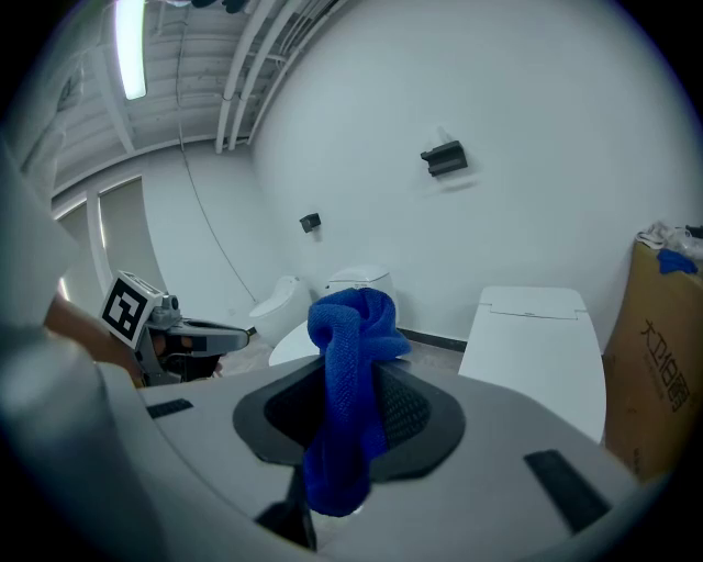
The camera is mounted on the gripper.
Point to a blue cloth.
(x=349, y=328)

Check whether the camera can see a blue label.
No

Please give distance of pixel (x=241, y=260) from pixel (x=255, y=235). Give it in cm. Tell me briefly.
The Euclidean distance from pixel (x=241, y=260) to pixel (x=255, y=235) measures 39 centimetres.

Relative to the camera, is pixel (x=349, y=276) farther off than pixel (x=261, y=194)?
No

